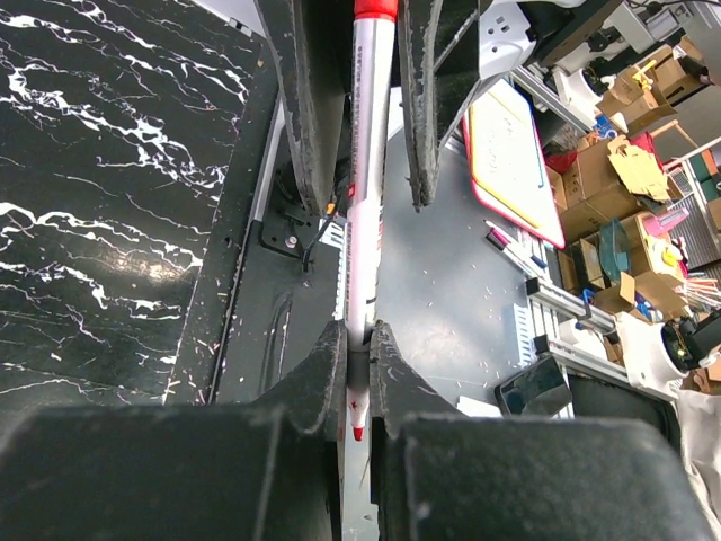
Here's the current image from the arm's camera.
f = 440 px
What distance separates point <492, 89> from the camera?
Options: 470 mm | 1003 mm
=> 1003 mm
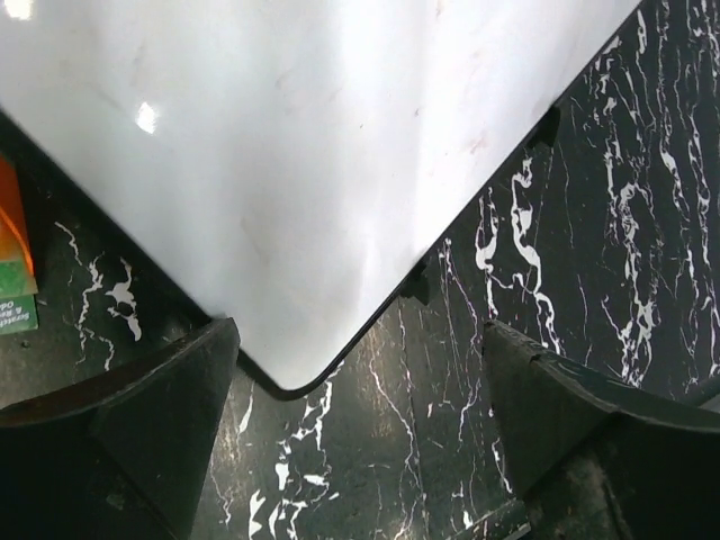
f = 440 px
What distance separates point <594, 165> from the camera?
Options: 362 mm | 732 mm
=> 362 mm
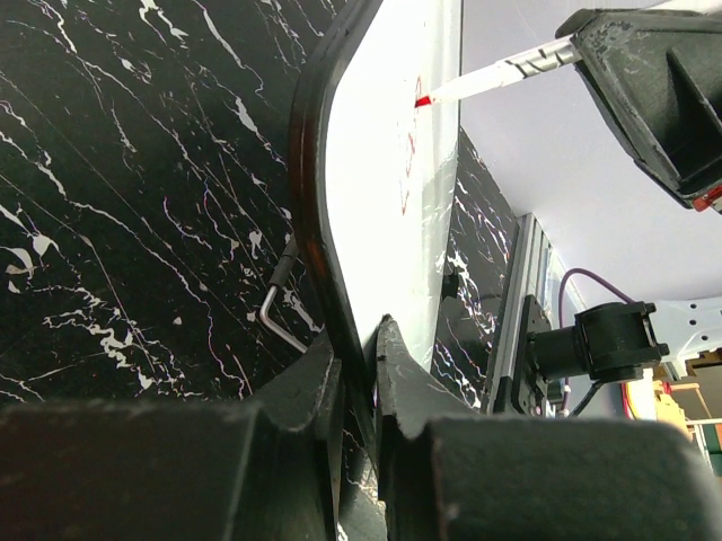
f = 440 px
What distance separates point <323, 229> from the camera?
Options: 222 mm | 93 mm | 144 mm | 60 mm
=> 93 mm
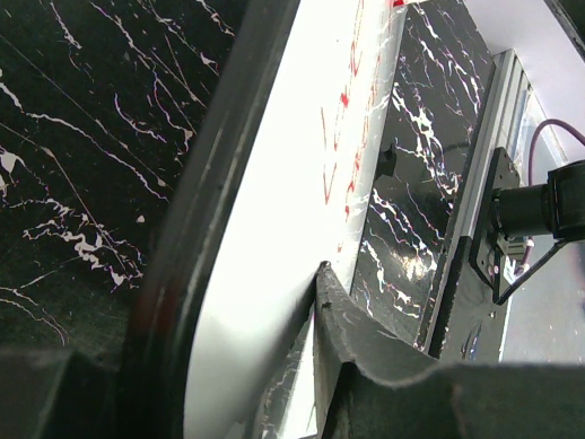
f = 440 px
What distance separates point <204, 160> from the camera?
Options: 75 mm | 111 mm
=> 75 mm
